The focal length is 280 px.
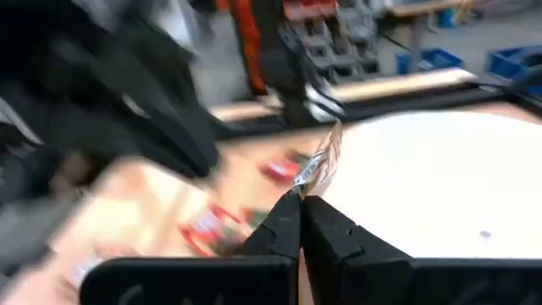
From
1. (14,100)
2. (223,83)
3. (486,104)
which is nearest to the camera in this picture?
(14,100)

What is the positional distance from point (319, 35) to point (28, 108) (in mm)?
2057

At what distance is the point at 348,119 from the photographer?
48.9cm

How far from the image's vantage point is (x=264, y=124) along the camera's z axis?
0.511 metres

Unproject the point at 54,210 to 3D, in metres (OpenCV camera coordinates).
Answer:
(-0.351, 0.091, 0.433)

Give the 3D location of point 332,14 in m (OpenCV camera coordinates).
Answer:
(0.410, -0.955, 1.865)

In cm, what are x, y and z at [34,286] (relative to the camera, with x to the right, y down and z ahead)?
(-27.6, 15.4, 31.3)

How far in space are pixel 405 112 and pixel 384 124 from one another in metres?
0.057

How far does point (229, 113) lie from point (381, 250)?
0.557 meters

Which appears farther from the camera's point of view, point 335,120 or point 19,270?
point 335,120

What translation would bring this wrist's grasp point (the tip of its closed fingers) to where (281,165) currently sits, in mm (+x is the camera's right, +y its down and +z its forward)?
(3, 0, 309)

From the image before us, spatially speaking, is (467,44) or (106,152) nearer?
(106,152)

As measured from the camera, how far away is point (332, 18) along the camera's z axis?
1.886m

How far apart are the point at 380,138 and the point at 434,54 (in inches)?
115.54

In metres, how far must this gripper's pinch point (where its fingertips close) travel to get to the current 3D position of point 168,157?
0.074

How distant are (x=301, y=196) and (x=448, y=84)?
558 mm

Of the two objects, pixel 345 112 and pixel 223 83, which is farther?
pixel 223 83

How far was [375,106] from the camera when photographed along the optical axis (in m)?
0.497

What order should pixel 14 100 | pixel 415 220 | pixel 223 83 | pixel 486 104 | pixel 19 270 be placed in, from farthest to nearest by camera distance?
pixel 223 83, pixel 486 104, pixel 19 270, pixel 415 220, pixel 14 100

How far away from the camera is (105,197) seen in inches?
17.31

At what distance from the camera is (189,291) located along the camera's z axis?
0.116 feet

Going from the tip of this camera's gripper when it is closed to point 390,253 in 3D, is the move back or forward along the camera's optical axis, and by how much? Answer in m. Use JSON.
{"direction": "back", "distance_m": 0.050}

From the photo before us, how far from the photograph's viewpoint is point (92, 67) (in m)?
0.134

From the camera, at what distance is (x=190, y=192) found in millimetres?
408

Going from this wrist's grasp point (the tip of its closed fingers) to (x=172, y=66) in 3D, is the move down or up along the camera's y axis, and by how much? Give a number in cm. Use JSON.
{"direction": "up", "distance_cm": 6.7}

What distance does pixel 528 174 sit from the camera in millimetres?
317

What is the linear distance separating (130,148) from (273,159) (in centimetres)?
31.0
